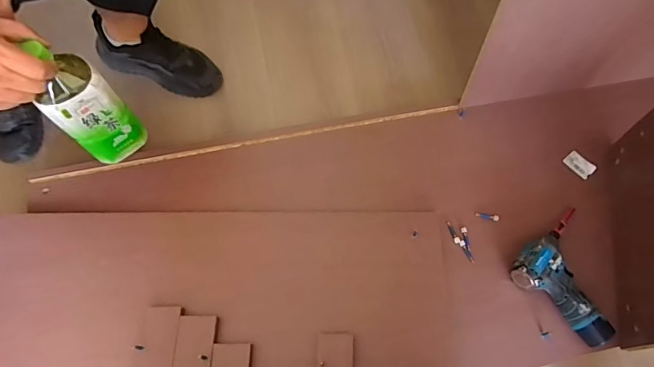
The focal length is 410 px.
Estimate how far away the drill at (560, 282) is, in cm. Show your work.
Edges: (564, 214), (608, 344)
Physical size ~ 25.4 cm
Size in pixels = sqrt((608 - 564)**2 + (344 - 214)**2) = 137 px
Depth = focal length * physical size / size in pixels = 410 * 25.4 / 137 = 76.0 cm
